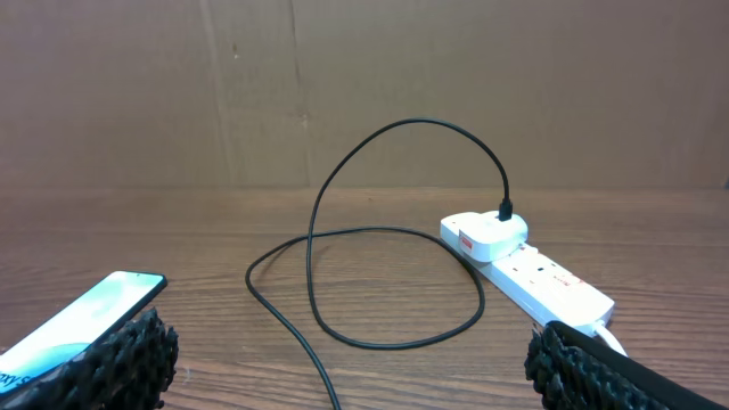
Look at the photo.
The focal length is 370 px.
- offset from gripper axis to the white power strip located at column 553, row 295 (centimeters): right: 17.3, then down: 14.3
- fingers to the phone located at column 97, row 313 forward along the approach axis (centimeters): 21.4
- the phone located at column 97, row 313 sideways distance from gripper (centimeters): left: 26.6
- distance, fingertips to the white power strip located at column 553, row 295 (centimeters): 30.0
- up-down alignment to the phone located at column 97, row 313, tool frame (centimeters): down: 18.2
